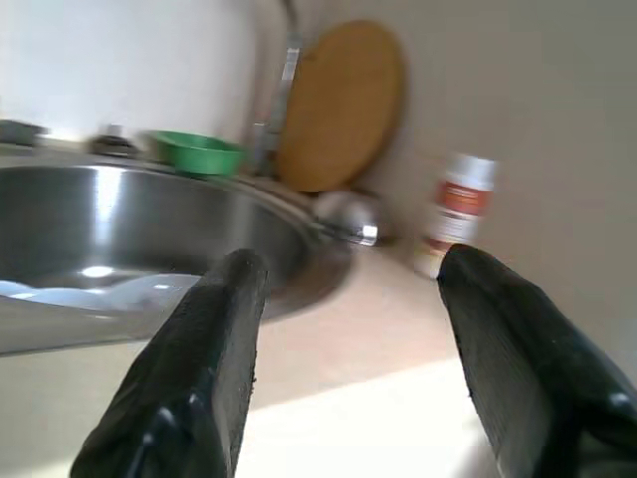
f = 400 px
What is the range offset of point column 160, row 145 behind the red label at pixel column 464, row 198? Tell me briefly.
Looks like 20 centimetres.
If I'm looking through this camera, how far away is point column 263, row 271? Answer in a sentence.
Its depth is about 10 centimetres.
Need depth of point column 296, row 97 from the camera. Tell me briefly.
Close to 71 centimetres.
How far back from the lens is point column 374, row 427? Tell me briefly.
Close to 25 centimetres.
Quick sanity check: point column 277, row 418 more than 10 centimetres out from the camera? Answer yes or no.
yes
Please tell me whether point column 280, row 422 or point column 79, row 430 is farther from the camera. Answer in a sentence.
It would be point column 280, row 422.
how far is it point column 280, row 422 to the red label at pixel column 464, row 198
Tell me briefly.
About 27 centimetres, straight-line.
